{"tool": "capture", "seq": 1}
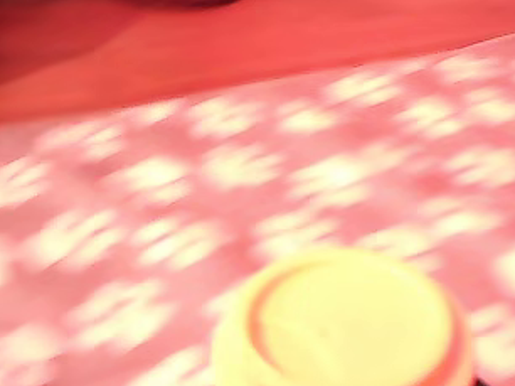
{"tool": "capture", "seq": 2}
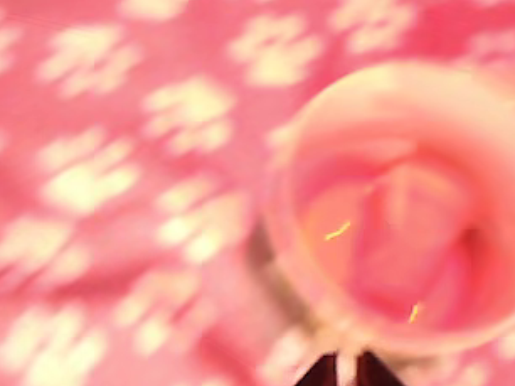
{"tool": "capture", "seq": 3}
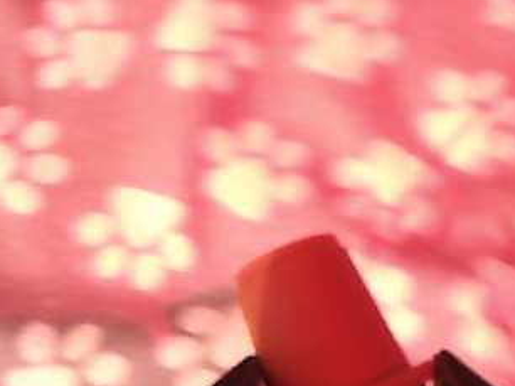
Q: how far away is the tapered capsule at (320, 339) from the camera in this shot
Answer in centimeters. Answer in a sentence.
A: The camera is 11.7 centimeters from the tapered capsule at (320, 339).
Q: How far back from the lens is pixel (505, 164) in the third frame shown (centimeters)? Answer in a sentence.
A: I'd estimate 23.2 centimeters.
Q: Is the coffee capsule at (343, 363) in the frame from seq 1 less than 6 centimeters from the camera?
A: no
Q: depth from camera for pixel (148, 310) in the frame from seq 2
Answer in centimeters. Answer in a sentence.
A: I'd estimate 26.9 centimeters.
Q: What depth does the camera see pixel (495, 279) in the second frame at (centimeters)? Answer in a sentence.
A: The depth is 23.7 centimeters.
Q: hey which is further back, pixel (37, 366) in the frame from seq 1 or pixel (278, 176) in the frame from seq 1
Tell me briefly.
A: Farther: pixel (278, 176) in the frame from seq 1
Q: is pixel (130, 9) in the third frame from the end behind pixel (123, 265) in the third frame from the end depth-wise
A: yes
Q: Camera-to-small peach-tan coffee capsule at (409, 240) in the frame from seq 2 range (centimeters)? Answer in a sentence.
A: Its depth is about 24.6 centimeters.
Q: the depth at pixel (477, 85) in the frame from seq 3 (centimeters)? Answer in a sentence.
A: The depth is 23.7 centimeters.
